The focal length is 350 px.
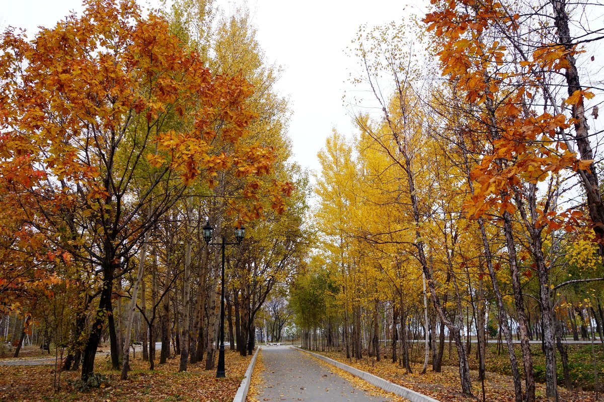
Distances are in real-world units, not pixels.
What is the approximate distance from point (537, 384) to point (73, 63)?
17.0 metres

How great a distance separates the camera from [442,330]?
1641 centimetres

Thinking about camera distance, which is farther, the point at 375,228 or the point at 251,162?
the point at 375,228

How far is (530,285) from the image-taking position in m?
21.8

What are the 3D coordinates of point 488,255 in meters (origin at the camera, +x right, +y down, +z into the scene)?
(3.81, 1.11, 7.19)

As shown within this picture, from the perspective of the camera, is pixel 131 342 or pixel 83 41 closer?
pixel 83 41

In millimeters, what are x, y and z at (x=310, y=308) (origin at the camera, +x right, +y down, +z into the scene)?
(750, 9701, 31875)

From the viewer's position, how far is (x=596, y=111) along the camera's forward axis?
3.13 m

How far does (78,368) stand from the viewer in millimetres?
14977

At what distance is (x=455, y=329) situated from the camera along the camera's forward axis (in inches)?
313

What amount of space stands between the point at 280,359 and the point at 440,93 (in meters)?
19.5

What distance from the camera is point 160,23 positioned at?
20.5 ft

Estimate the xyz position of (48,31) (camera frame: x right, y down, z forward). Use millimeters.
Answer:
(-4545, -3041, 6320)

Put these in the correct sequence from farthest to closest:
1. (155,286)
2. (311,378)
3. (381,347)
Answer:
(381,347) → (155,286) → (311,378)

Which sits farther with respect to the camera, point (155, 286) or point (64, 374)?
point (155, 286)

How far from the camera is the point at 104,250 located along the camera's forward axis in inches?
292

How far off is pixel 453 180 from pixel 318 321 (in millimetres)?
29204

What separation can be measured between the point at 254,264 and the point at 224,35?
1459 centimetres

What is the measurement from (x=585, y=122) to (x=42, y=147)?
8040 mm

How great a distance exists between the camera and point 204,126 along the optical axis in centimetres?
629

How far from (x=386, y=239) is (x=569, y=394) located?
22.2ft

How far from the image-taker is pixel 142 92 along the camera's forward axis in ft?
32.7

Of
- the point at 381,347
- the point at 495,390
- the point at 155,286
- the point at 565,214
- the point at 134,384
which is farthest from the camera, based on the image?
the point at 381,347
